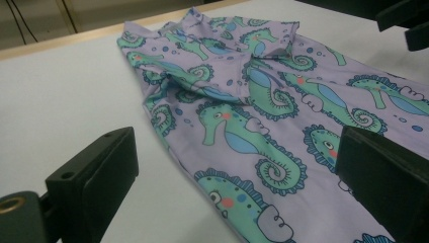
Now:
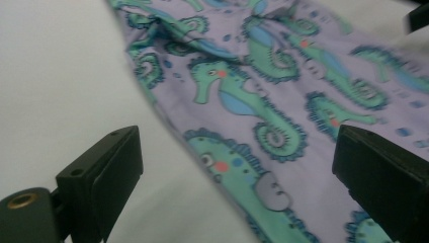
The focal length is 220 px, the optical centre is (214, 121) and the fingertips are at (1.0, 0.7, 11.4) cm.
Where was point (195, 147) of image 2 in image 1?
[204, 186]
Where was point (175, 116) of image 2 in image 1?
[186, 159]
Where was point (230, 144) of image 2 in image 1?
[235, 181]
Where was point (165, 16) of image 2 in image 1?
[175, 68]
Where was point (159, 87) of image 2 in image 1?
[172, 134]
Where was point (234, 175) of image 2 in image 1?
[239, 210]
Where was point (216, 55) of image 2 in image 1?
[220, 99]
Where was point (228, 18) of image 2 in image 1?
[230, 64]
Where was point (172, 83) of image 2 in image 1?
[183, 129]
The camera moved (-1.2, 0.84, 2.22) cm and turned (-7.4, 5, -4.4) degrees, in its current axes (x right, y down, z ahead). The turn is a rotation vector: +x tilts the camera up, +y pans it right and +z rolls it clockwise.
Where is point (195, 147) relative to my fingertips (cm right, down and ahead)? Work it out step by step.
In image 1: (204, 186)
Lens distortion: small
Corrected for the turn = (204, 186) rotated by (7.4, -5, 4.4) degrees = (181, 155)
Parallax in x = 181 − 195 = -14 px
Pixels from centre = 181 − 214 = -33 px
Depth = (focal length × move right − pixels from centre × move ahead) / parallax = (220 × (-1.2) − (-33) × 2.22) / (-14) = (-264 − (-73.26)) / (-14) = -190.74 / (-14) = 13.6 cm
Right of the camera = (x − centre x) × depth / focal length = (195 − 214) × 13.6 / 220 = -1.2 cm
Down from the camera = (y − centre y) × depth / focal length = (147 − 121) × 13.6 / 220 = 1.6 cm
Offset = (right, down, depth) − fingertips = (-1.2, 1.6, 13.6) − (1.0, 0.7, 11.4) = (-2.2, 0.9, 2.2) cm
Between the fingers? no
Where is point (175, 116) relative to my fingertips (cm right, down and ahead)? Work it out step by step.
In image 1: (186, 159)
Lens distortion: small
Corrected for the turn = (186, 159) rotated by (7.4, -5, 4.4) degrees = (165, 128)
Parallax in y = 128 − 116 = 12 px
Pixels from centre = 128 − 121 = 7 px
Depth = (focal length × move down − pixels from centre × move ahead) / parallax = (220 × 0.84 − 7 × 2.22) / 12 = (184.8 − 15.54) / 12 = 169.26 / 12 = 14.1 cm
Right of the camera = (x − centre x) × depth / focal length = (175 − 214) × 14.1 / 220 = -2.5 cm
Down from the camera = (y − centre y) × depth / focal length = (116 − 121) × 14.1 / 220 = -0.3 cm
Offset = (right, down, depth) − fingertips = (-2.5, -0.3, 14.1) − (1.0, 0.7, 11.4) = (-3.5, -1.0, 2.7) cm
Between the fingers? no
